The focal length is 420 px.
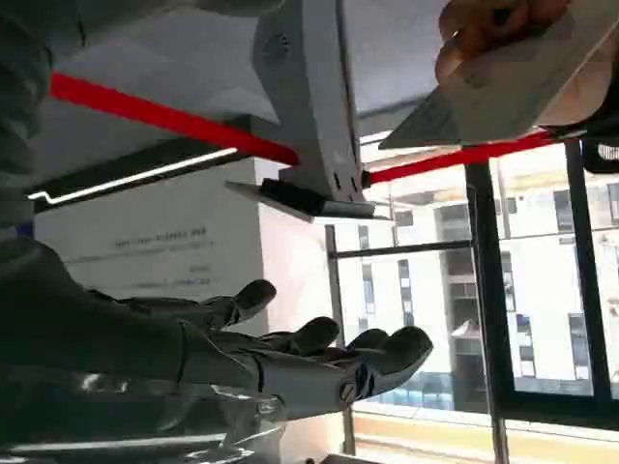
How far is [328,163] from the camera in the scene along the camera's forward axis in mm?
1161

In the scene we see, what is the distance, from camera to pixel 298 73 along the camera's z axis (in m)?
1.181

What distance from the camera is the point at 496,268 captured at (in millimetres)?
3029

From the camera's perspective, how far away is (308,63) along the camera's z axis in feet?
3.832

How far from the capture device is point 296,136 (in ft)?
3.912

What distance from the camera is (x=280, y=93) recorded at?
1.217 meters

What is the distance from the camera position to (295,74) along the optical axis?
118.6 cm

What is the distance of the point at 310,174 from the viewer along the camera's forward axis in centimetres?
116.8

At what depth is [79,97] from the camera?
725 mm
